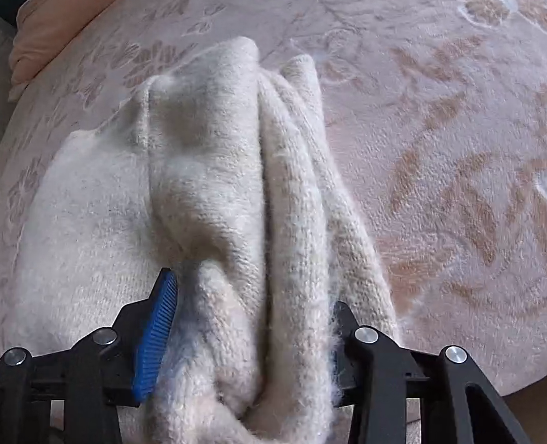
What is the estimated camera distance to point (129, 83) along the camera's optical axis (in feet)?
1.150

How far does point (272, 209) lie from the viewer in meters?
0.132

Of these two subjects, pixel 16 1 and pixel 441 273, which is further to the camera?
pixel 16 1

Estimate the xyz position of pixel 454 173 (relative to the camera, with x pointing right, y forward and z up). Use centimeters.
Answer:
(9.7, 14.6, 2.4)

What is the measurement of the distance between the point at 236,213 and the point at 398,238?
0.083 meters

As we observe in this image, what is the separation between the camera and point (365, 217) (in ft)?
0.532

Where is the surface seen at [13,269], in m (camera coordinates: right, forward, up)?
(-0.369, 0.333, -0.079)

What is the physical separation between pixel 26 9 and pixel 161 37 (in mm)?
1185

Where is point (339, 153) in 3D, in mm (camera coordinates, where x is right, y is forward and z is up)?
(40, 182, 40)

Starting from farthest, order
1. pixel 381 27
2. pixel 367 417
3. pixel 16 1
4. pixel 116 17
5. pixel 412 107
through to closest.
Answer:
pixel 16 1 → pixel 116 17 → pixel 381 27 → pixel 412 107 → pixel 367 417

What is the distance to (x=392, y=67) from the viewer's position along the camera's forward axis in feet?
0.600

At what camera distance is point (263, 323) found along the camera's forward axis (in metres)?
0.113

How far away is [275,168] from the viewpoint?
13.7 cm

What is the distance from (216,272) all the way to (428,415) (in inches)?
3.57

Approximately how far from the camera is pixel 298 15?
24.6cm

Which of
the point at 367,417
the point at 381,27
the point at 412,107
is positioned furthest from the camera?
the point at 381,27

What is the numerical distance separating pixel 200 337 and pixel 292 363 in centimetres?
3.4

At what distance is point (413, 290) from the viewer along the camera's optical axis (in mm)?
140

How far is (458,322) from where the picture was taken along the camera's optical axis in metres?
0.124

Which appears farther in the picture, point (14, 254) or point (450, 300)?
point (14, 254)

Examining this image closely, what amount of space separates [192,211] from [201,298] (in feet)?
0.128

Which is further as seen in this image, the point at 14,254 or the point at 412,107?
the point at 14,254

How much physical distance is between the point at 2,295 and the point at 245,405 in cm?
45.3
